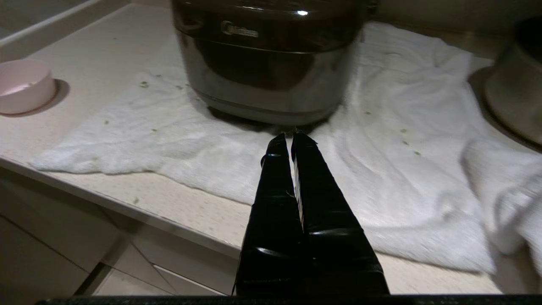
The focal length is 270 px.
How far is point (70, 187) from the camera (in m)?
0.393
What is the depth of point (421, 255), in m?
0.302
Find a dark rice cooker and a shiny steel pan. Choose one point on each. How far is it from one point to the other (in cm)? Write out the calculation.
Dark rice cooker: pixel (271, 55), depth ≈ 30.9 cm
Shiny steel pan: pixel (514, 93), depth ≈ 41.1 cm
Difference in the image plane ≈ 37.5 cm
Depth difference = 41.1 - 30.9 = 10.2 cm
Total distance = √(difference in the image plane² + depth difference²) = √(37.5² + 10.2²) = 38.9 cm
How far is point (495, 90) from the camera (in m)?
0.442
